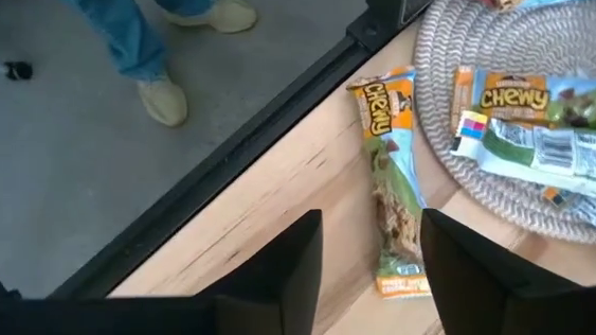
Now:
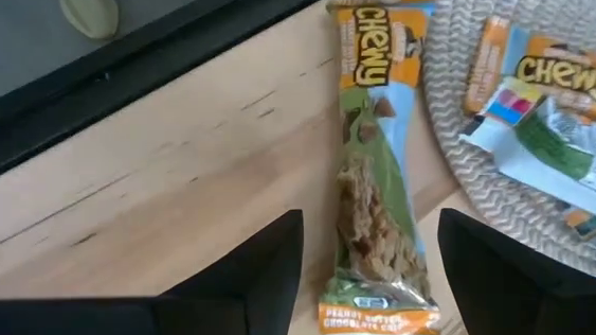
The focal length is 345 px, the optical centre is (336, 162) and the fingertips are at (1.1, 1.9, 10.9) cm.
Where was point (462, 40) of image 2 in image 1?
[441, 88]
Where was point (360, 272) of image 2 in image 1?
[396, 249]
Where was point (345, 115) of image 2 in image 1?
[370, 154]
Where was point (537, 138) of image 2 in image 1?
[494, 145]
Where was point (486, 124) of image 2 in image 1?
[463, 141]
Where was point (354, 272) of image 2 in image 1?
[392, 251]
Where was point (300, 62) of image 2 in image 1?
[336, 127]
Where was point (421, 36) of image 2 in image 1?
[409, 94]
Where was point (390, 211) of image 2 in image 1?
[406, 208]
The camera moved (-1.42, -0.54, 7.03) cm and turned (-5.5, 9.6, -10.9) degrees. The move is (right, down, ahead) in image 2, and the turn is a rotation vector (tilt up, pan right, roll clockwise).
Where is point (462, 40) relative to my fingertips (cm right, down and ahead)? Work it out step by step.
Same point in image 1: (441, 88)
Lens distortion: small
Corrected for the turn = (441, 88) rotated by (5.5, -9.6, 10.9) degrees = (397, 72)
Disparity in x = 397 - 462 = -65 px
Pixels from centre = 397 - 336 = 61 px
Depth = (focal length * move right - pixels from centre * move ahead) / disparity = (345 * (-1.42) - 61 * 7.03) / (-65) = (-489.9 - 428.83) / (-65) = -918.73 / (-65) = 14.1 cm
Right of the camera = (x - centre x) * depth / focal length = (462 - 336) * 14.1 / 345 = 5.1 cm
Down from the camera = (y - centre y) * depth / focal length = (40 - 162) * 14.1 / 345 = -5.0 cm
Offset = (right, down, depth) - fingertips = (5.1, -5.0, 14.1) - (1.1, 1.9, 10.9) = (4.0, -6.9, 3.2) cm
Would closing now pinch that exact spot? no
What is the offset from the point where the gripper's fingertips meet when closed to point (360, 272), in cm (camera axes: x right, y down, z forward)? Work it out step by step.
Same point in image 1: (396, 249)
Lens distortion: small
Corrected for the turn = (396, 249) rotated by (5.5, -9.6, 10.9) degrees = (323, 218)
Disparity in y = 218 - 272 = -54 px
Pixels from centre = 218 - 162 = 56 px
Depth = (focal length * move down - pixels from centre * move ahead) / disparity = (345 * (-0.54) - 56 * 7.03) / (-54) = (-186.3 - 393.68) / (-54) = -579.98 / (-54) = 10.7 cm
Right of the camera = (x - centre x) * depth / focal length = (360 - 336) * 10.7 / 345 = 0.7 cm
Down from the camera = (y - centre y) * depth / focal length = (272 - 162) * 10.7 / 345 = 3.4 cm
Offset = (right, down, depth) - fingertips = (0.7, 3.4, 10.7) - (1.1, 1.9, 10.9) = (-0.4, 1.5, -0.2) cm
Would closing now pinch that exact spot? maybe
